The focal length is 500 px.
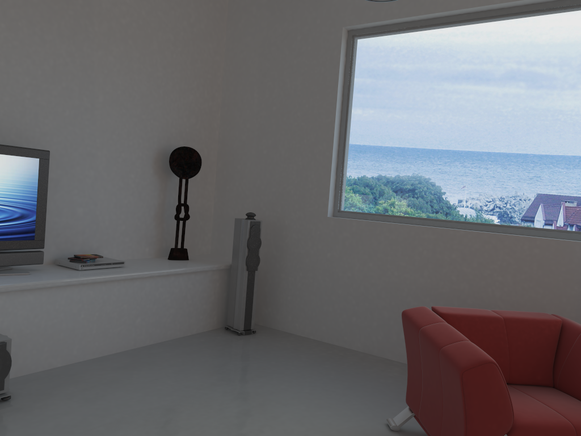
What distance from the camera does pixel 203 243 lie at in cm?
560

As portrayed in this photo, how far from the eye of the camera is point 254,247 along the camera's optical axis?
4834 millimetres

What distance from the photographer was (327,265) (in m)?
4.82

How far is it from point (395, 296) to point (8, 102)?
3479mm

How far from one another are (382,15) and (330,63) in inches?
25.2

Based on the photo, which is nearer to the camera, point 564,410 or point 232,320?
point 564,410

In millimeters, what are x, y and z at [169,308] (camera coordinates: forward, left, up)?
(4478, 1078, -805)

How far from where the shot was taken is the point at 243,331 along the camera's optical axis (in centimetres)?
483

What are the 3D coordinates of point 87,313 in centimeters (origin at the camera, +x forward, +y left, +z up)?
(381, 154, -72)

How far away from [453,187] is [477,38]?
4.08 feet

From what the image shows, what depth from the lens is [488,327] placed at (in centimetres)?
302

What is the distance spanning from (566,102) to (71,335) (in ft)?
13.4

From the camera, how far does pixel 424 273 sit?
4274 millimetres

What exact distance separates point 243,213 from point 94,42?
2173mm

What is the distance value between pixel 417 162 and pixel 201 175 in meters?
2.34

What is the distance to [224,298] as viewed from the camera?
16.6 feet

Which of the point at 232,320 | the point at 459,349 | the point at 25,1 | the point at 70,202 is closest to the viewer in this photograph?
the point at 459,349

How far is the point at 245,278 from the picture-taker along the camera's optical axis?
4.83 metres

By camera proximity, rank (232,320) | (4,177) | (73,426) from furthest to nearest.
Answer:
1. (232,320)
2. (4,177)
3. (73,426)

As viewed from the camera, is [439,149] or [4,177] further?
[439,149]

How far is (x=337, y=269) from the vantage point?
476 cm

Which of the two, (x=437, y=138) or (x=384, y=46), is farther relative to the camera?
(x=384, y=46)

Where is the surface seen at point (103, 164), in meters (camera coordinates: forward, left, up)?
(4.49, 1.67, 0.47)
